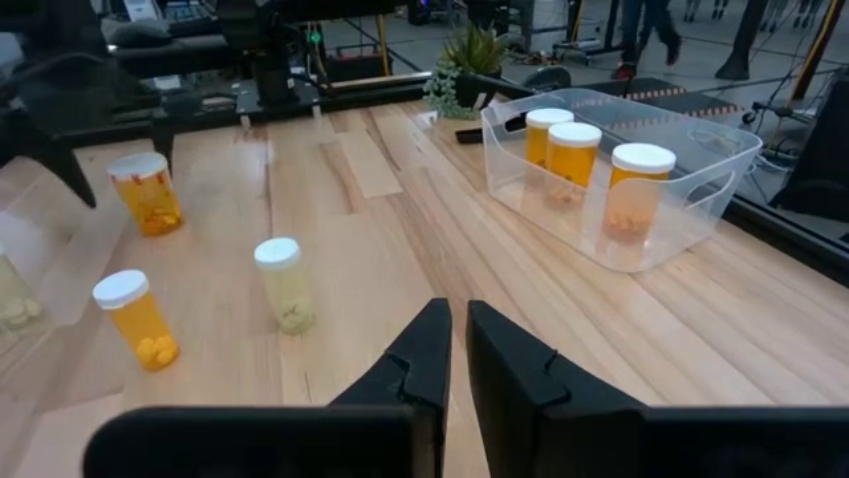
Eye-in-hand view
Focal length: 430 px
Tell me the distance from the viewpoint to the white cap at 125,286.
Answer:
24.5 cm
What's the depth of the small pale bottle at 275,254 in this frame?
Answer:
26.7 cm
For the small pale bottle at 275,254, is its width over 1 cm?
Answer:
yes
